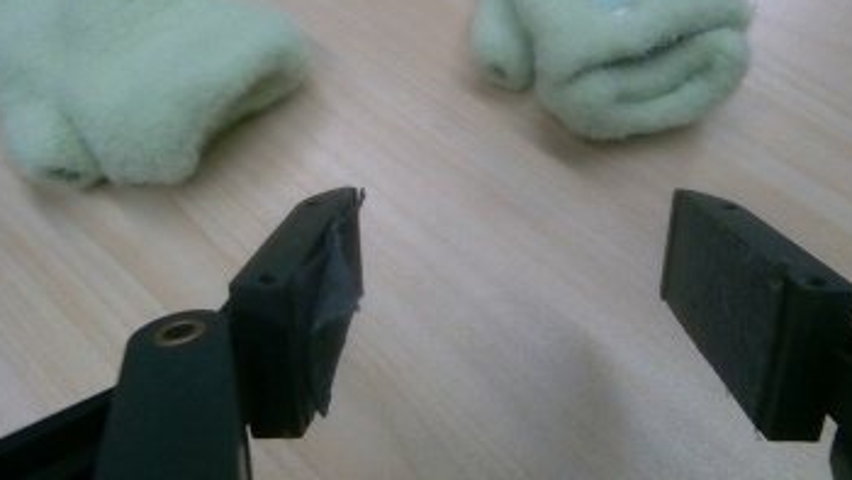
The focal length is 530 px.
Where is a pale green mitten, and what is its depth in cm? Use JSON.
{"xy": [607, 30], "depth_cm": 15.3}
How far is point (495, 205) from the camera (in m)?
0.151
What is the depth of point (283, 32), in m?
0.162
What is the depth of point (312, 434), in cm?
12.0
